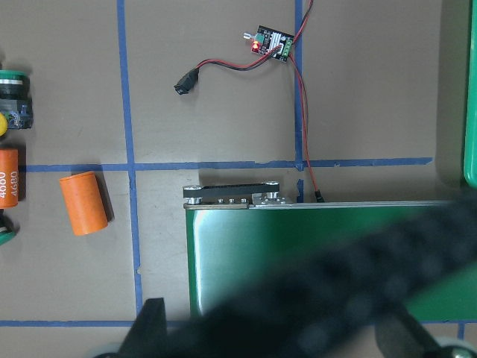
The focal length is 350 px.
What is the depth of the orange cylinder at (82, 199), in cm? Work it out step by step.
Real span ≈ 8.0 cm
Edges: (76, 175), (91, 232)
Span in pixels = √((91 − 76)² + (232 − 175)²) = 59 px
Depth = focal length × real span ÷ span in pixels = 350 × 8.0 ÷ 59 = 47.5 cm
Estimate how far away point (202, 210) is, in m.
0.428
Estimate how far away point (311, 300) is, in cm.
15.0
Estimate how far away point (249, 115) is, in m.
0.483
